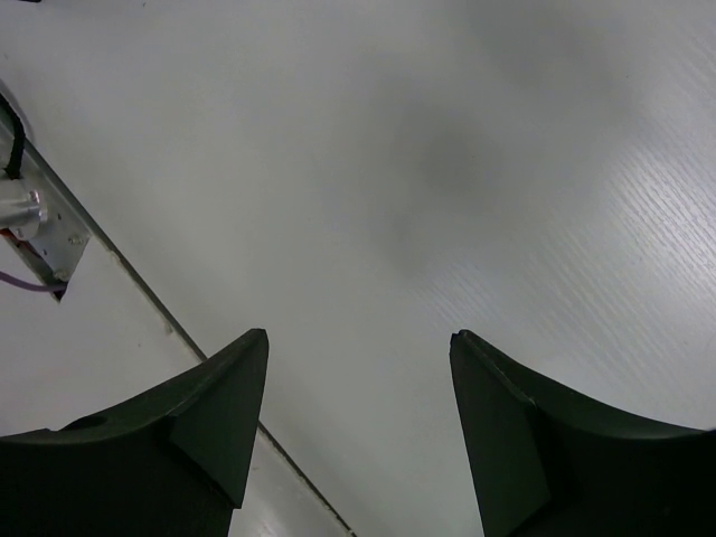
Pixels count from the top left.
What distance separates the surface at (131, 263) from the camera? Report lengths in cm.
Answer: ~43.3 cm
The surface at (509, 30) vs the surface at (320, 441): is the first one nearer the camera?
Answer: yes
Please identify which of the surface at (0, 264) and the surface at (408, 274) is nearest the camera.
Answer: the surface at (408, 274)
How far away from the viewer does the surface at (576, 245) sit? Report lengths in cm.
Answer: ~25.9 cm
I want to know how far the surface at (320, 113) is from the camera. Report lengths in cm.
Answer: ~30.0 cm
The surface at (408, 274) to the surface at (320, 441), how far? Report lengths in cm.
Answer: ~19.1 cm
